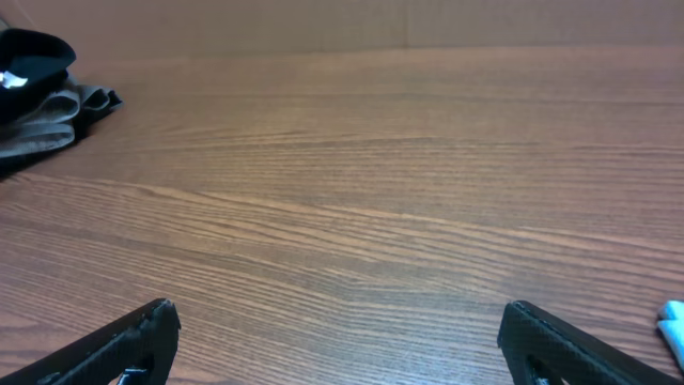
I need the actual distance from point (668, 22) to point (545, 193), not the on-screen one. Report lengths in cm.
37.7 centimeters
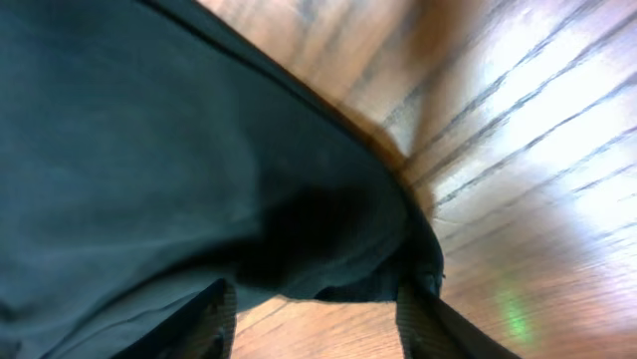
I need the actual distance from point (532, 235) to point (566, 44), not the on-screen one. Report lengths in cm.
5.7 centimeters
